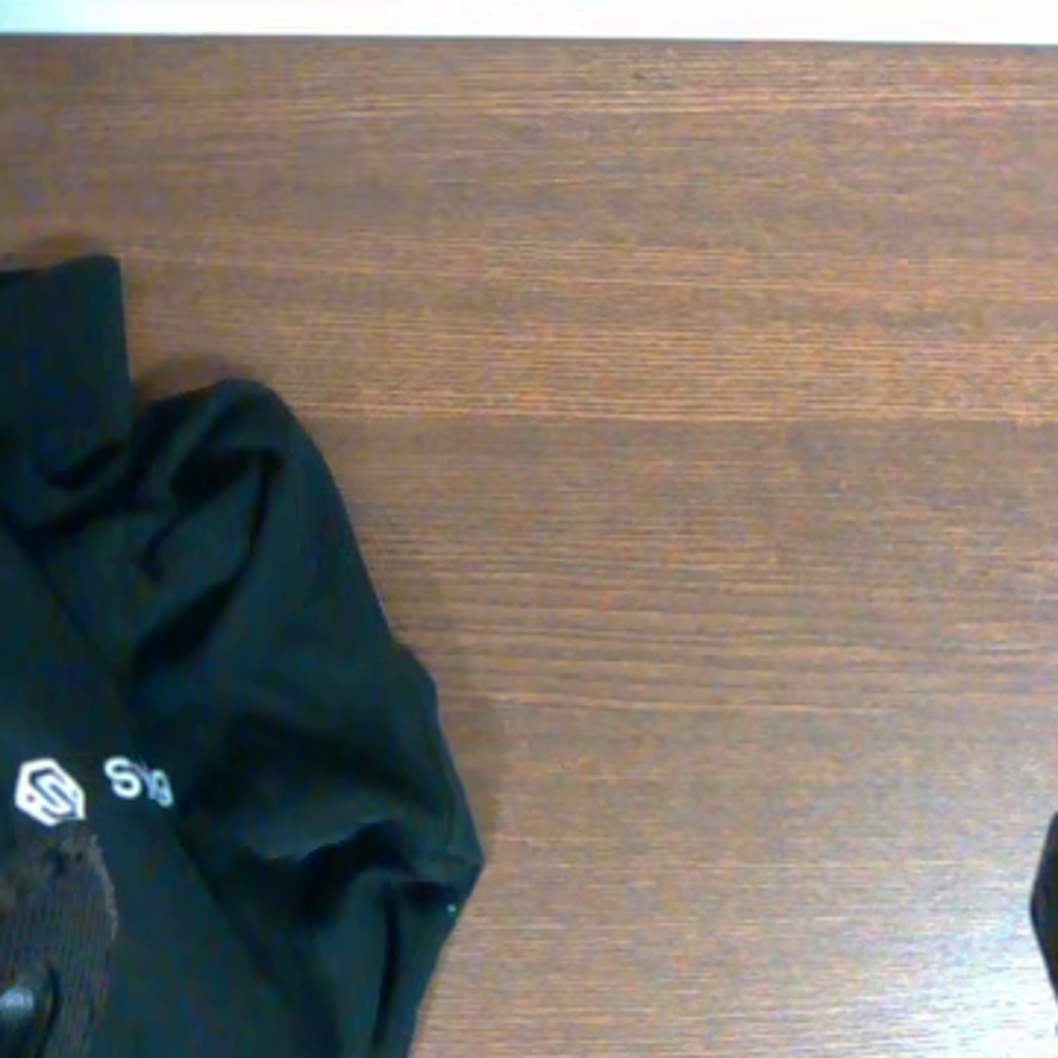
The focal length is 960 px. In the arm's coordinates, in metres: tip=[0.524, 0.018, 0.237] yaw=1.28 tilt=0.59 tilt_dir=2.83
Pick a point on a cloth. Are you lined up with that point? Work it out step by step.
Cloth: pixel (80, 553)
Going straight down, the gripper lands at: (570, 715)
Gap right in the picture ≈ -0.147 m
Gap up in the picture ≈ 0.050 m
Picture right, in the arm's axes = (cos(yaw), sin(yaw)) = (cos(1.28), sin(1.28)) = (0.287, 0.958)
Picture up, in the arm's axes = (-sin(yaw), cos(yaw)) = (-0.958, 0.287)
Move = gap right × picture right + gap up × picture up = -0.147 × (0.287, 0.958) + 0.050 × (-0.958, 0.287) = (-0.090, -0.126) m
Goal = tip + move = (0.524, 0.018) + (-0.090, -0.126) = (0.434, -0.108) m
Length of the move = √((-0.090)² + (-0.126)²) = 0.155 m
Lined up (within 0.02 m)? 0.155 ≥ 0.02, so no
